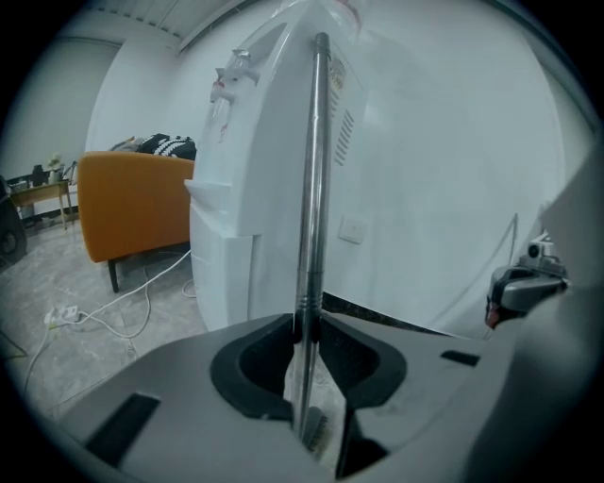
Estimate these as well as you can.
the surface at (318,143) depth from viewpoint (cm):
9.6
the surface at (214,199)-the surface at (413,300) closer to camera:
surface at (214,199)
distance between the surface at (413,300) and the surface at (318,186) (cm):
62.4
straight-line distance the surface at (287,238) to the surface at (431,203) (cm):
49.5
